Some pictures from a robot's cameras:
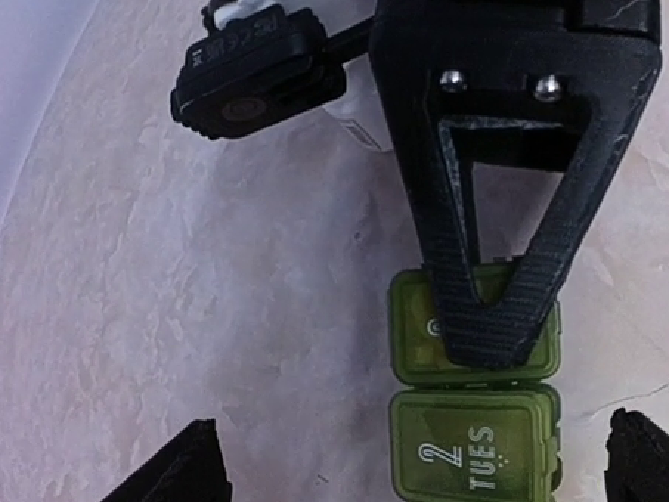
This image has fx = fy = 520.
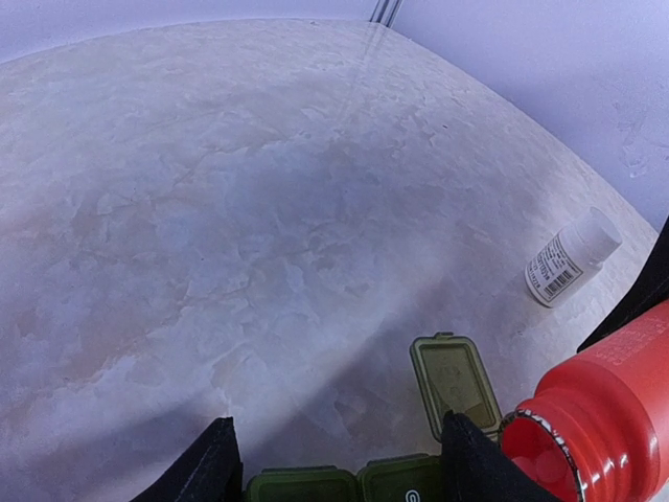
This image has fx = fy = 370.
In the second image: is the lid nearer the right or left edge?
right
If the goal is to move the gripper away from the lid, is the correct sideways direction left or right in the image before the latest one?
left
